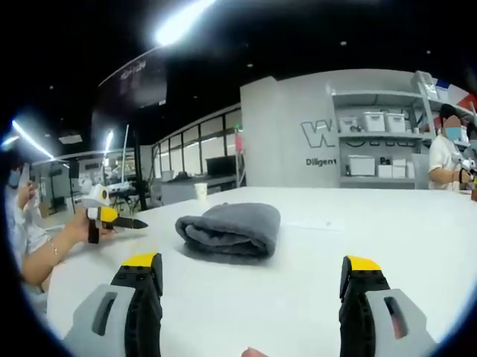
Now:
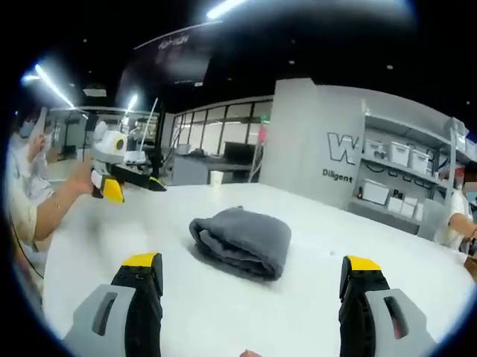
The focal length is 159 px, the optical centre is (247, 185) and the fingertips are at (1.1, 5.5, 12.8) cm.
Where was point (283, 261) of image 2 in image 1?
[274, 235]
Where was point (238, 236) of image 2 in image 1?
[221, 221]
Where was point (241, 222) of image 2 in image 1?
[225, 211]
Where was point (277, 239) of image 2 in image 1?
[262, 216]
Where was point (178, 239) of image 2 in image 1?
[171, 245]
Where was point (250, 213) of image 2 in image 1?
[234, 205]
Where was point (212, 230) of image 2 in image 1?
[196, 223]
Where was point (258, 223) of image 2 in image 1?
[241, 208]
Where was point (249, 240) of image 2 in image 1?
[232, 222]
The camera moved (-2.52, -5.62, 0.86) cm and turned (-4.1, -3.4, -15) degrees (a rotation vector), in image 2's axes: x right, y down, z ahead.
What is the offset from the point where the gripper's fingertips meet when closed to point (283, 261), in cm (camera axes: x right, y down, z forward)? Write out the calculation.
Same point in image 1: (274, 235)
Lens distortion: too large to triangulate
Depth by eye ≈ 24.4 cm
Right of the camera ≈ 6.2 cm
Down from the camera ≈ 12.9 cm
Offset = (right, down, depth) - fingertips = (6.2, 12.9, 24.4) - (1.1, 5.5, 12.8) = (5.1, 7.4, 11.6) cm
Between the fingers? no
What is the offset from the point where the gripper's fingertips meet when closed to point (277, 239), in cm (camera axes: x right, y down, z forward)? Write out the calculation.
Same point in image 1: (262, 216)
Lens distortion: too large to triangulate
Depth by eye ≈ 29.1 cm
Right of the camera ≈ 5.8 cm
Down from the camera ≈ 10.3 cm
Offset = (right, down, depth) - fingertips = (5.8, 10.3, 29.1) - (1.1, 5.5, 12.8) = (4.7, 4.8, 16.3) cm
Between the fingers? no
